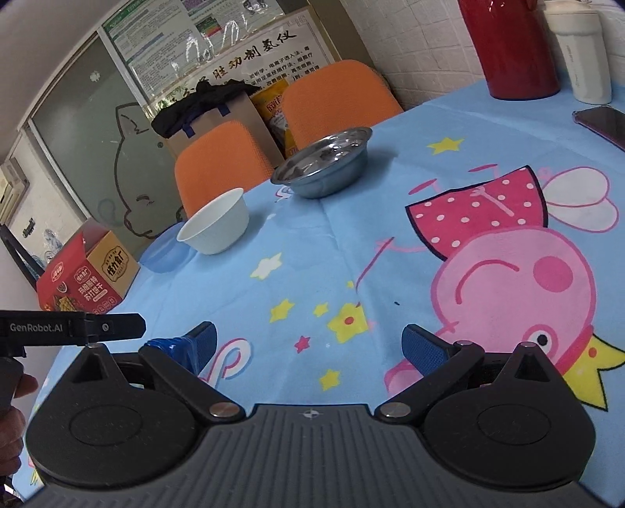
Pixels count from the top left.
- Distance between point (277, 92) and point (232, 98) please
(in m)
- The estimated distance from point (232, 98) to point (277, 92) is 0.223 m.
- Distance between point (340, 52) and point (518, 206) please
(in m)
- The estimated distance from point (518, 206) to point (340, 52) is 1.346 m.
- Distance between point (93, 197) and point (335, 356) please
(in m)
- The estimated distance from point (335, 356) to point (93, 197) is 1.912 m.
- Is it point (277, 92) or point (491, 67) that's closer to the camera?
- Measured from the camera, the closer of point (277, 92) and point (491, 67) is point (491, 67).
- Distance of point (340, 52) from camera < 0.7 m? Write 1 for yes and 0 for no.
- 0
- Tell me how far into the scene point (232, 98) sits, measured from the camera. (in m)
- From the lens, point (232, 98) is about 1.085 m away.
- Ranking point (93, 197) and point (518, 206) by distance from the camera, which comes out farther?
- Of the two, point (93, 197) and point (518, 206), the farther is point (93, 197).
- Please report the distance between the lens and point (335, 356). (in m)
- Along the camera's viewing axis, point (335, 356) is 0.170 m out.
